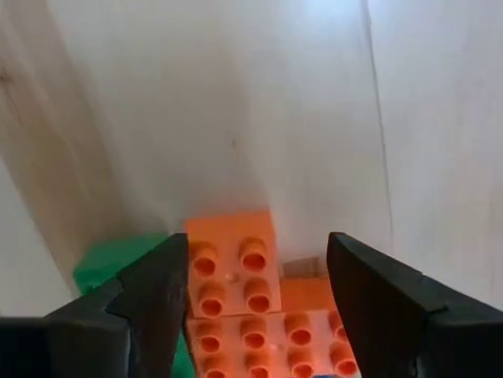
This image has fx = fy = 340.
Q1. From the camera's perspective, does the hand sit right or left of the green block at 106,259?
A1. Right.

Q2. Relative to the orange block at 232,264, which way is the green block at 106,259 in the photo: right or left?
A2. Left.

